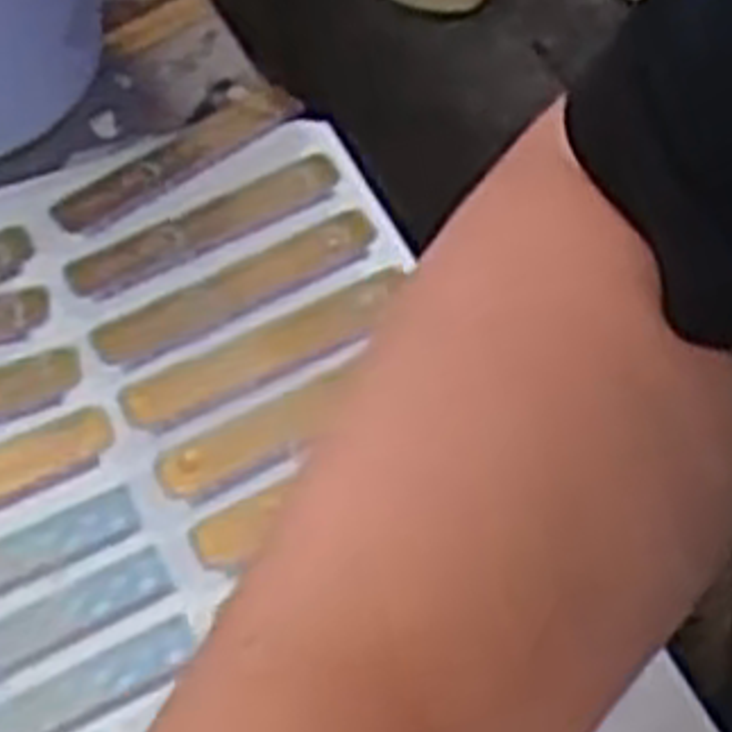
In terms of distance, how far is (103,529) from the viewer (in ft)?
1.625

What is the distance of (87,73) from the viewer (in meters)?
0.591

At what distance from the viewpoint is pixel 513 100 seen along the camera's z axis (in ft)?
3.509

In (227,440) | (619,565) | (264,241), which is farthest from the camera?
(264,241)

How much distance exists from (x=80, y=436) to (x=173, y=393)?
0.029 metres

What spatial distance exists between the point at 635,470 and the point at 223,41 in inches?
14.17

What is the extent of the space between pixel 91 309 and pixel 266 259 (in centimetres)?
5.6

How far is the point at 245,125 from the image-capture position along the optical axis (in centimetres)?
59.8

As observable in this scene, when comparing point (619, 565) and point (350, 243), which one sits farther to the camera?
point (350, 243)

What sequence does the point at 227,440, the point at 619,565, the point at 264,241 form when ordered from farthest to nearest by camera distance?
the point at 264,241 > the point at 227,440 > the point at 619,565

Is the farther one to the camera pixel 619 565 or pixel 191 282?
pixel 191 282

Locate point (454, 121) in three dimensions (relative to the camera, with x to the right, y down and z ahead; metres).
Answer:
(0.054, -0.152, 1.062)

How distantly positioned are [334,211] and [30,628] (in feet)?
0.547

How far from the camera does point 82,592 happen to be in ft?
1.582

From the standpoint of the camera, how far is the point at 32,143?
2.006ft

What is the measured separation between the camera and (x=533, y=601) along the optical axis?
0.289 m

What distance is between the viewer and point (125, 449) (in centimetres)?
51.2

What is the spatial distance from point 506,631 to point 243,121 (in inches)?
13.65

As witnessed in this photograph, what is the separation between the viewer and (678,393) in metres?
0.323

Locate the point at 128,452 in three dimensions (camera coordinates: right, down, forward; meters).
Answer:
(-0.068, 0.024, 0.511)

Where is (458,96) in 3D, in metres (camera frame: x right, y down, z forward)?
(0.057, -0.168, 1.065)
